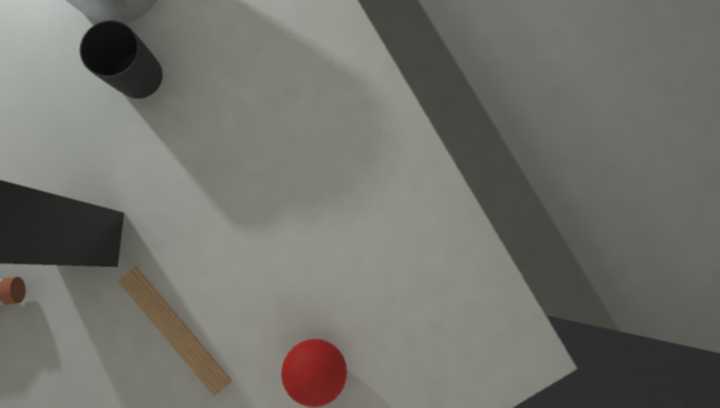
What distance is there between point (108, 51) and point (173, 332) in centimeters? 33.5 cm
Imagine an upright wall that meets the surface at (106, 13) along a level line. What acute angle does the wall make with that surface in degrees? 4 degrees
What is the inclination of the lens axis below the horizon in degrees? 83 degrees
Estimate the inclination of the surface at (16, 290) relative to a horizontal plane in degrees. 90 degrees
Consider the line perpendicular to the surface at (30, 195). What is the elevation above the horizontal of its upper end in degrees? 0 degrees
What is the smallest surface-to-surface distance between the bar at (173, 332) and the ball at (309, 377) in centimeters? 6.7 cm
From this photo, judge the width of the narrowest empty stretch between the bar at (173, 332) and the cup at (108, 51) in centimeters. 20.2 cm
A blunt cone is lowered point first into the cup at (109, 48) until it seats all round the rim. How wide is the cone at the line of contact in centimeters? 6.0 cm
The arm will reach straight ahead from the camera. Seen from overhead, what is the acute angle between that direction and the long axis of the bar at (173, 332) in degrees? 43 degrees
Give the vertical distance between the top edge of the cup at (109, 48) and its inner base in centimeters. 8.1 cm
